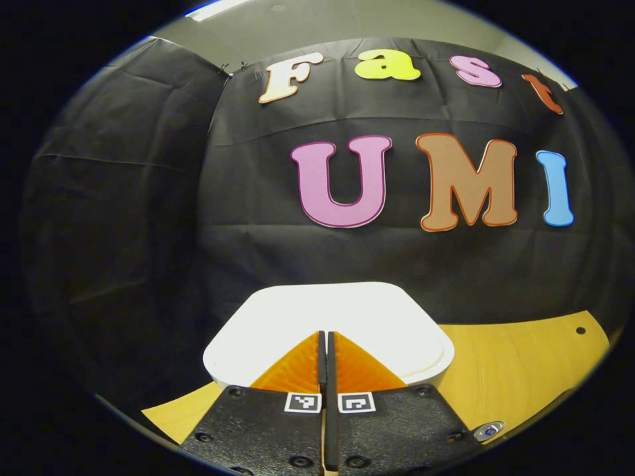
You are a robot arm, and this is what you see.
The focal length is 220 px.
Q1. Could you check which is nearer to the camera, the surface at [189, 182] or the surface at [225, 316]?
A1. The surface at [189, 182]

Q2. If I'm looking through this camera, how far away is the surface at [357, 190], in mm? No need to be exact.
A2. Roughly 568 mm

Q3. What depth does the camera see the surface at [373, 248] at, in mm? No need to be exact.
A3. Roughly 582 mm

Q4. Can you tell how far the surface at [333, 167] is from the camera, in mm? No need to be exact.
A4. Roughly 584 mm

